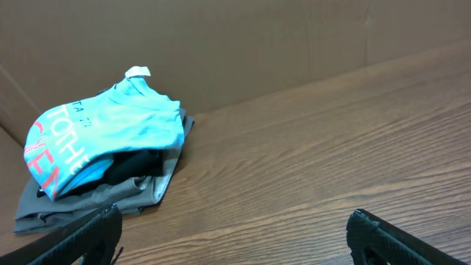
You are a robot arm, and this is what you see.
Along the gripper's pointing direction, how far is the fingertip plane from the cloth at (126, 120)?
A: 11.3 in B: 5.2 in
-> A
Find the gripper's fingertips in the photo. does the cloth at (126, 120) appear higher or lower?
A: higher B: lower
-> A
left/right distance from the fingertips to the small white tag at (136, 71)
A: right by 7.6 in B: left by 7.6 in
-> B
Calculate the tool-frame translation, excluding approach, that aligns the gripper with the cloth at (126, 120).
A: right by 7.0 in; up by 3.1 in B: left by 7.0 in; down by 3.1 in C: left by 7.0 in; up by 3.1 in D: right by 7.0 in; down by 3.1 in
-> B
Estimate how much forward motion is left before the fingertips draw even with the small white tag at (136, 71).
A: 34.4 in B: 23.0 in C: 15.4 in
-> C
